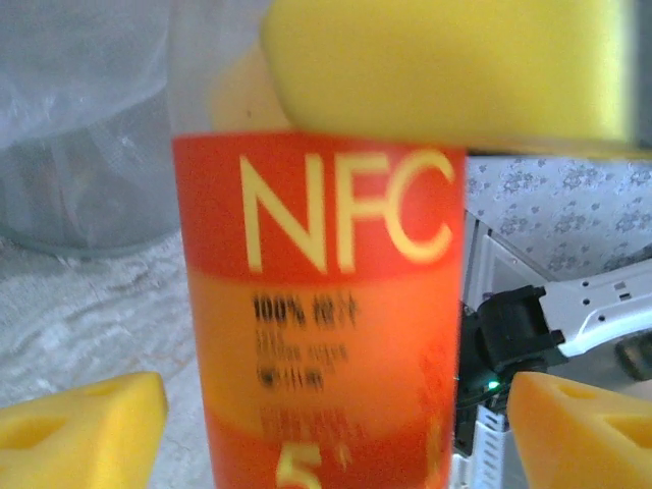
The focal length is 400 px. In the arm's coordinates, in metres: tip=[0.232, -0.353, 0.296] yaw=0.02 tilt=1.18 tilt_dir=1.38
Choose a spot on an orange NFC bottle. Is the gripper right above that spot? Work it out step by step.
Orange NFC bottle: pixel (315, 305)
Going straight down, the gripper lands: below the picture
Offset right in the picture ≈ -0.020 m
Offset up in the picture ≈ 0.002 m
Picture right, in the arm's axes = (cos(yaw), sin(yaw)) = (cos(0.02), sin(0.02)) = (1.000, 0.020)
Picture up, in the arm's axes = (-sin(yaw), cos(yaw)) = (-0.020, 1.000)
Move = offset right × picture right + offset up × picture up = -0.020 × (1.000, 0.020) + 0.002 × (-0.020, 1.000) = (-0.020, 0.002) m
Target = tip + move = (0.232, -0.353) + (-0.020, 0.002) = (0.212, -0.351) m
Distance to move = √((-0.020)² + 0.002²) = 0.02010 m
Lined up (within 0.02 m)? 0.02010 ≥ 0.02, so no
